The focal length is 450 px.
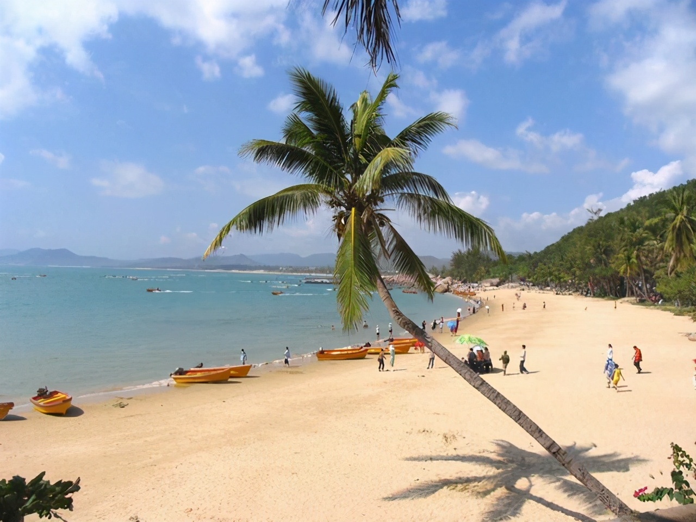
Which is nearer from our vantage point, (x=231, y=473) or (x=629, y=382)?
(x=231, y=473)

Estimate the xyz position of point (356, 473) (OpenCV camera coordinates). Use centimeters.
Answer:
(15, 384, 812)

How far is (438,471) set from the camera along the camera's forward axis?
7992 mm

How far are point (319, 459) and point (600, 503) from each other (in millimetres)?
4845

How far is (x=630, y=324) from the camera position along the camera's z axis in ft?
97.0

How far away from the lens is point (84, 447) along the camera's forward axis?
10.8 metres

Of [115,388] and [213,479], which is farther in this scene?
[115,388]

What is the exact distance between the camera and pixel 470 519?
6363 millimetres

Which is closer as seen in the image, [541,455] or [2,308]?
[541,455]

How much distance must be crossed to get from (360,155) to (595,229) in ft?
237

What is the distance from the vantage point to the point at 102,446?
1083 cm

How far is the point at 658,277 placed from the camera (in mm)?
40531

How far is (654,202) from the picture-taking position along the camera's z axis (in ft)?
259

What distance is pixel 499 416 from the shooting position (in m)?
10.9

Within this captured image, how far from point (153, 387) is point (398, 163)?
1654 centimetres

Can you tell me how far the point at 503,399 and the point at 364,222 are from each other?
9.65ft

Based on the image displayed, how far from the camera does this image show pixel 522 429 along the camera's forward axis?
33.4 feet

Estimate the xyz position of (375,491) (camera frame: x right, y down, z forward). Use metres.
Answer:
(0.45, 3.78, 7.38)

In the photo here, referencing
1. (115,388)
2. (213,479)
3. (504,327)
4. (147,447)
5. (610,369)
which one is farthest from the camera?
(504,327)

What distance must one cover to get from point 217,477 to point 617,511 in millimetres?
6493

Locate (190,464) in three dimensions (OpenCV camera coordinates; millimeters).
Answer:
(-3169, 4099, 9039)

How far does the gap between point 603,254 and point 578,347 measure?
144ft

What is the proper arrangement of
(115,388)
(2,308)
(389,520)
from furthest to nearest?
(2,308) → (115,388) → (389,520)
